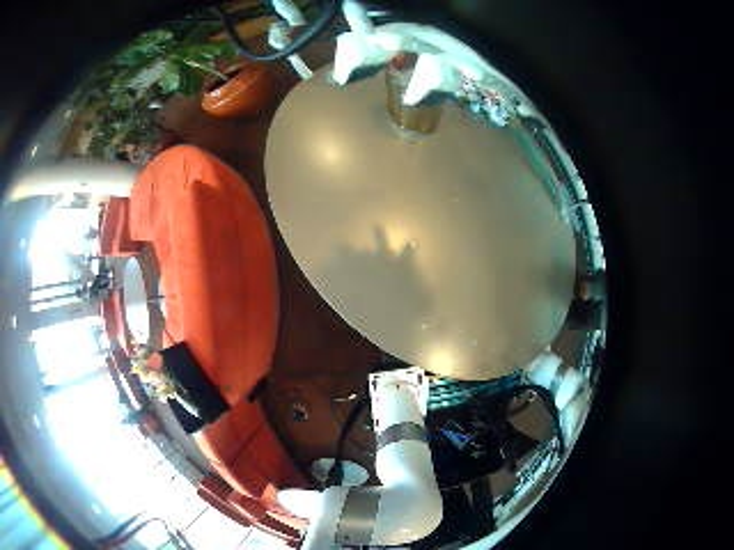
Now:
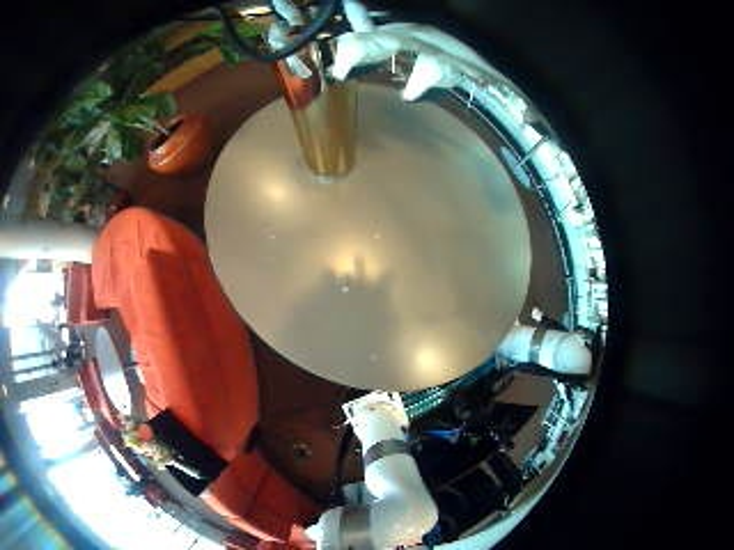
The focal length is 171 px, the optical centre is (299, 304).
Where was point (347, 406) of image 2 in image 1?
[372, 377]
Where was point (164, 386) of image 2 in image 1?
[184, 318]
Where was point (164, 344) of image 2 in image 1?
[193, 276]
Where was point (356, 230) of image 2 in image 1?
[434, 189]
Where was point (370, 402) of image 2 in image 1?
[398, 378]
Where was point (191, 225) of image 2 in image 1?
[239, 169]
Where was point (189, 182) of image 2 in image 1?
[242, 127]
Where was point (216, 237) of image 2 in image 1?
[277, 165]
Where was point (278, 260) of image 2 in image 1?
[344, 197]
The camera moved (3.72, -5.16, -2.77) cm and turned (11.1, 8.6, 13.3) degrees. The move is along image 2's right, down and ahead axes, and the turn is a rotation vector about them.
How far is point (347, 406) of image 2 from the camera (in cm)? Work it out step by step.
Match in image 1: (372, 377)
Lens distortion: too large to triangulate
Depth by eye ≈ 36.3 cm
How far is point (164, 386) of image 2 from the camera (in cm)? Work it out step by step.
Match in image 1: (184, 318)
Lens distortion: too large to triangulate
Depth by eye ≈ 56.3 cm
